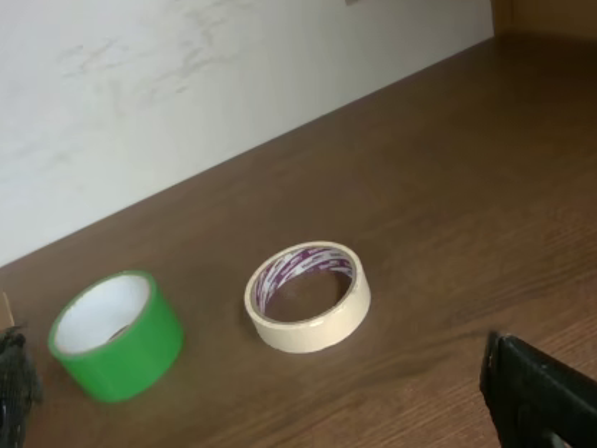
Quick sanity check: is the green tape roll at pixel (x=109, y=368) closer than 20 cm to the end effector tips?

no

